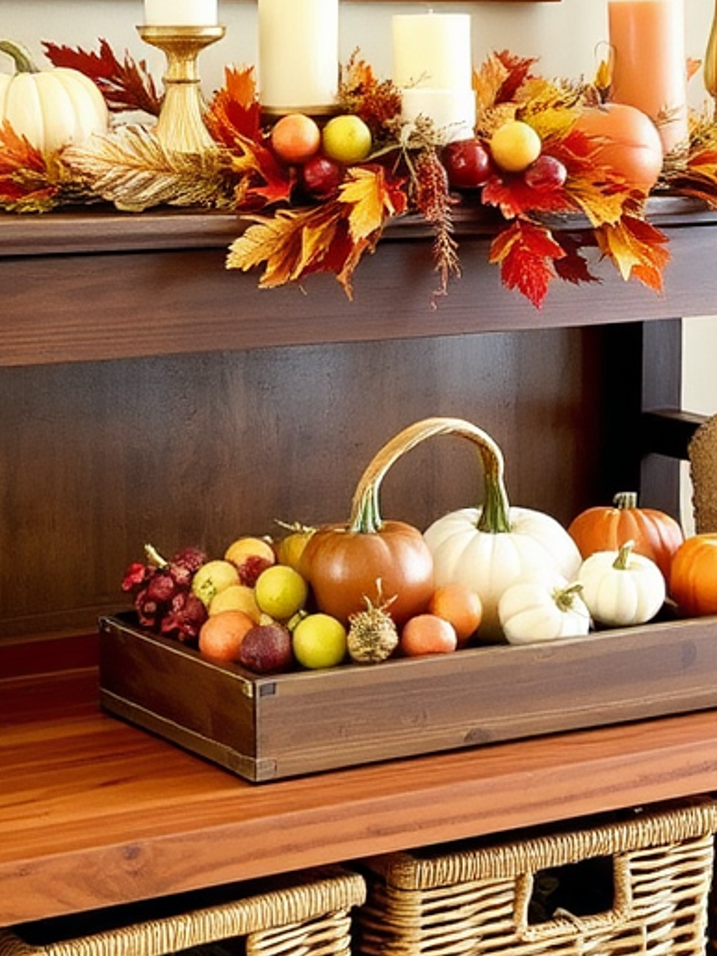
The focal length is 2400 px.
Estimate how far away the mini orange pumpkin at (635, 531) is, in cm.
239.8
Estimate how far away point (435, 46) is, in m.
2.34
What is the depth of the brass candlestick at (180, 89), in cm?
234.6
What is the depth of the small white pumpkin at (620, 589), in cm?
229.3
